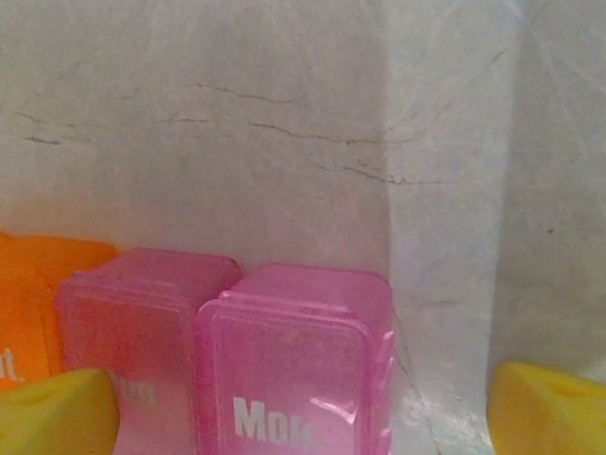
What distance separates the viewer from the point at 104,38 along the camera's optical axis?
4.01 inches

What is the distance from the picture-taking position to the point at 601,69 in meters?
0.078

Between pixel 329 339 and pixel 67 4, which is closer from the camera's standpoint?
pixel 329 339

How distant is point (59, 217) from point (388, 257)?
0.239 feet

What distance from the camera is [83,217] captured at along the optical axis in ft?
0.378

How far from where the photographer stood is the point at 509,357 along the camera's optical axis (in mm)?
94

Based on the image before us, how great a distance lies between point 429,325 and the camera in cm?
9.7

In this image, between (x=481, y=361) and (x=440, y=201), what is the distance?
0.029 meters

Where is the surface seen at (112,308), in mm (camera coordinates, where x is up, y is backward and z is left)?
(-13, -88, 31)

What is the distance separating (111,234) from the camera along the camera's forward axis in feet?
0.374

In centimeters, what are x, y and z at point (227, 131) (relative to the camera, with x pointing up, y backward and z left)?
(1.8, -9.9, 1.4)

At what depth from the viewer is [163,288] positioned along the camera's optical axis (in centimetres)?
8.8

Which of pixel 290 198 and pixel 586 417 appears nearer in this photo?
pixel 586 417

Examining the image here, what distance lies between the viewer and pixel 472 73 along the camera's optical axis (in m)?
0.083

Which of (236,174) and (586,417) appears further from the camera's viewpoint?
(236,174)

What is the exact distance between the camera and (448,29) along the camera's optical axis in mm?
83

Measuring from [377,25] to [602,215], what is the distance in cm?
4.6

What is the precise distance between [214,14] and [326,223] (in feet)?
0.140

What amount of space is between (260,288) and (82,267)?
0.125ft

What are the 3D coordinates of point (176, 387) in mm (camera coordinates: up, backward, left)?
(-26, -88, 21)
